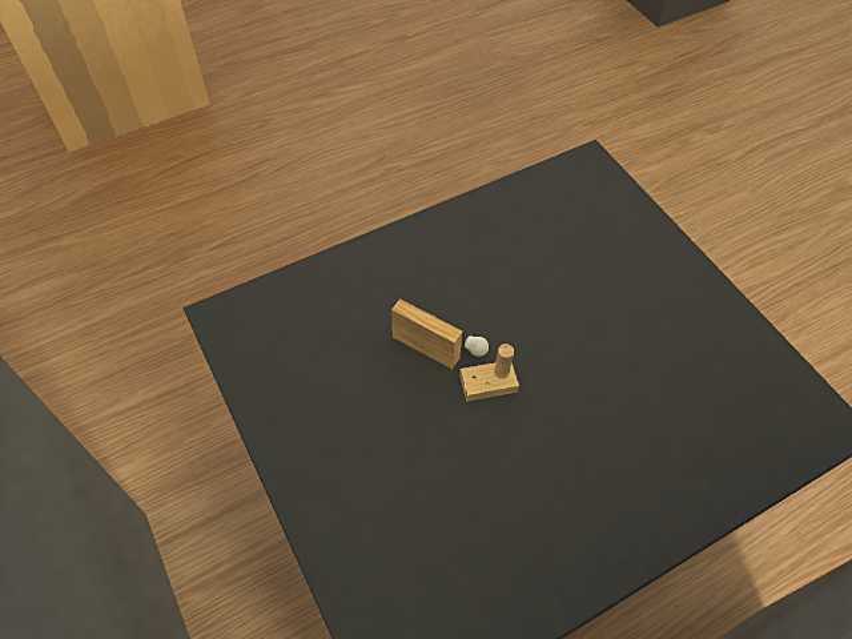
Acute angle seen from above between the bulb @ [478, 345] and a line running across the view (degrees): 28
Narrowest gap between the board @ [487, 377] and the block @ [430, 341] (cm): 1.3
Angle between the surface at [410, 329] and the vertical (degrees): 0
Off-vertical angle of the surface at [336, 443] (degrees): 90
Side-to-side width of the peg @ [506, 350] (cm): 2.0
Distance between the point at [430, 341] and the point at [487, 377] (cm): 9.0
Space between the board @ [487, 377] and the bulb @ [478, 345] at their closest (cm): 1.7
